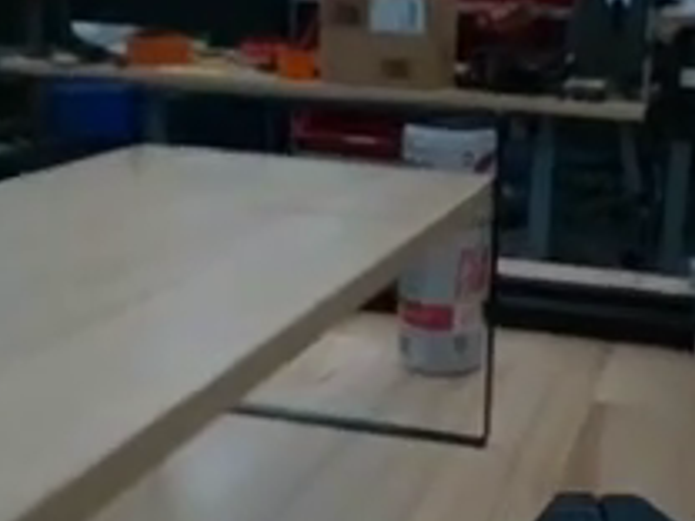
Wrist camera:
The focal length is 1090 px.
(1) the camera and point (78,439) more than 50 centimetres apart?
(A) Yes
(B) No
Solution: B
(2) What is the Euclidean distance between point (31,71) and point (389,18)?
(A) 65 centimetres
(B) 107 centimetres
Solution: B
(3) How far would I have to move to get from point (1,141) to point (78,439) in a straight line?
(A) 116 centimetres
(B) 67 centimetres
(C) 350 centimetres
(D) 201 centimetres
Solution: C
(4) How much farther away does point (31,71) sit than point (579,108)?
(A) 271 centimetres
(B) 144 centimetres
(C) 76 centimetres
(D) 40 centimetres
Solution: C
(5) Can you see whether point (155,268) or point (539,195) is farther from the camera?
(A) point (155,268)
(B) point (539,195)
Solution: B
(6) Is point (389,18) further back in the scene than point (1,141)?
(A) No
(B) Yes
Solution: A
